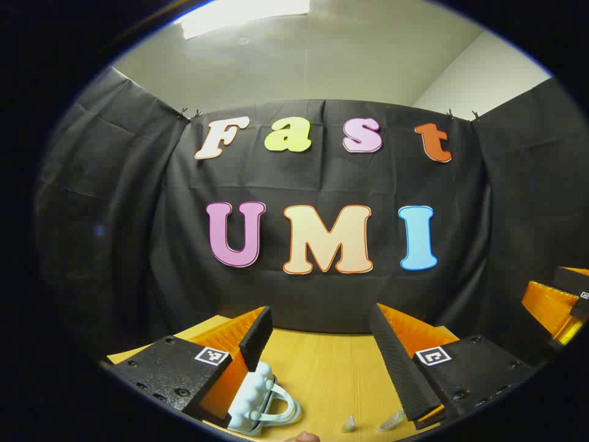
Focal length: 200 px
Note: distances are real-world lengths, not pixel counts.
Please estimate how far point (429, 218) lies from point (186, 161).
46.6 inches.
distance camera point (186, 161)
34.1 inches.
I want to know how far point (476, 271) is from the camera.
20.8 inches.
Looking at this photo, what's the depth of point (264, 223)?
30.8 inches.
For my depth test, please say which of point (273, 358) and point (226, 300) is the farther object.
Point (226, 300).
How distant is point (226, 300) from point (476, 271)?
43.8 inches.
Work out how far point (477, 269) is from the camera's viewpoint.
20.9 inches.
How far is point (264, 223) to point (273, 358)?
22.7 inches.
